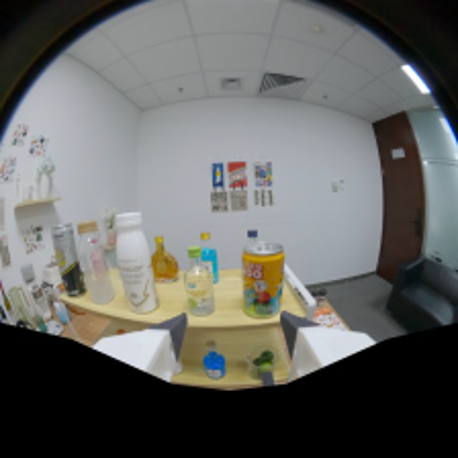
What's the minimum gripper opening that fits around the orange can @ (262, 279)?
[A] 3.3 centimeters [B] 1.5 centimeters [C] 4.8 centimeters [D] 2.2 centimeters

[C] 4.8 centimeters

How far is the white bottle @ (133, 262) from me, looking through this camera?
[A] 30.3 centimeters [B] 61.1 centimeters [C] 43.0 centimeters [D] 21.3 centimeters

[D] 21.3 centimeters

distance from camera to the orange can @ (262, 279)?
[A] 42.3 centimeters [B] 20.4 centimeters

[B] 20.4 centimeters

